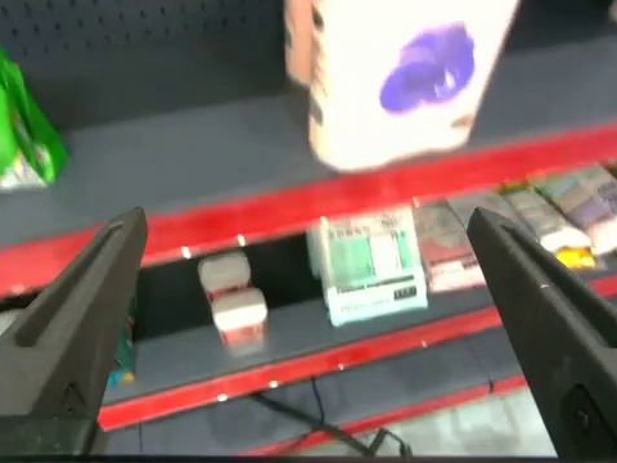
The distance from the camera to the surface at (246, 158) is 39 cm.
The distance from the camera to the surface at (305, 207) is 38 cm.
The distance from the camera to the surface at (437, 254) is 79 cm.
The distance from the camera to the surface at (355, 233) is 72 cm.
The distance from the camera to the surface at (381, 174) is 38 cm.
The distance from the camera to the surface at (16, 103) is 32 cm.
